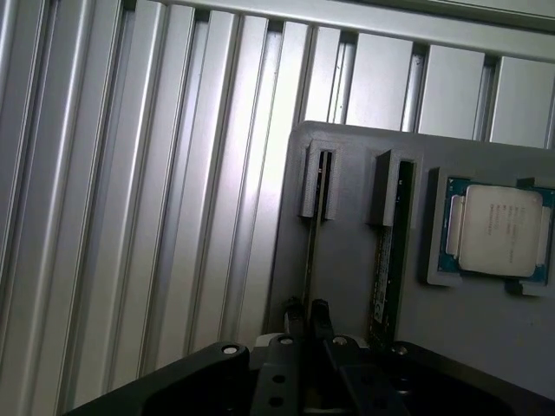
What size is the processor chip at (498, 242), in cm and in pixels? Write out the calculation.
Physical size ≈ 4.2 cm
Edges: (495, 274), (505, 187)
Size in pixels = √((505 − 495)² + (274 − 187)²) = 88 px
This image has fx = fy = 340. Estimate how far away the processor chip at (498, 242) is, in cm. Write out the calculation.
Depth = focal length × physical size ÷ size in pixels = 340 × 4.2 ÷ 88 = 16.2 cm
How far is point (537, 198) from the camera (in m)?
0.163
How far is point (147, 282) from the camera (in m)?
0.181
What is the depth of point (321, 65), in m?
0.184
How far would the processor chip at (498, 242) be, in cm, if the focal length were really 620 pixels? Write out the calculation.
Depth = focal length × physical size ÷ size in pixels = 620 × 4.2 ÷ 88 = 29.6 cm
